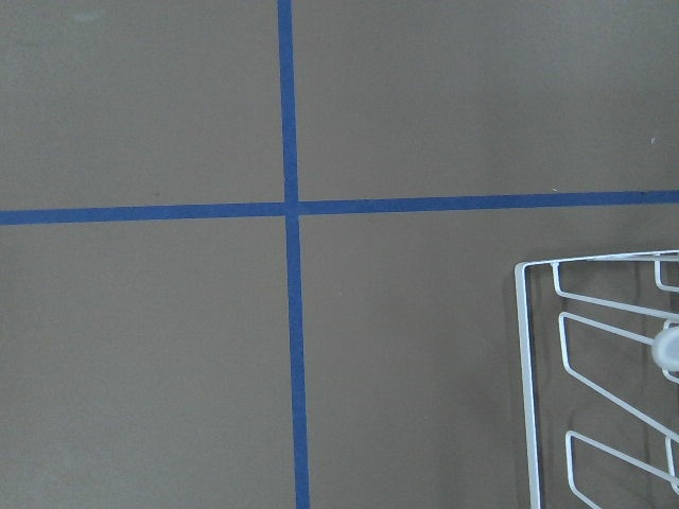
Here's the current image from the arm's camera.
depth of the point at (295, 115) 36.6 centimeters
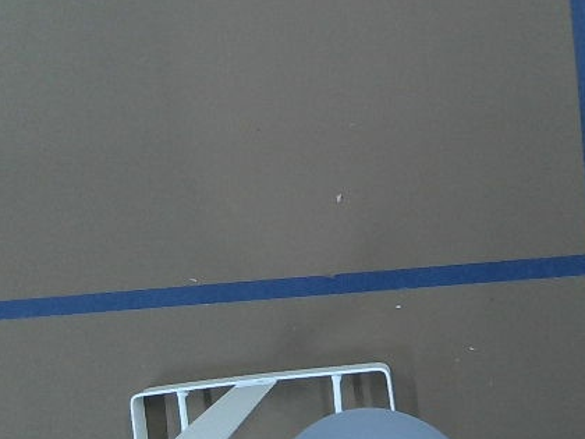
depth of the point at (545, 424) 30.6 centimeters
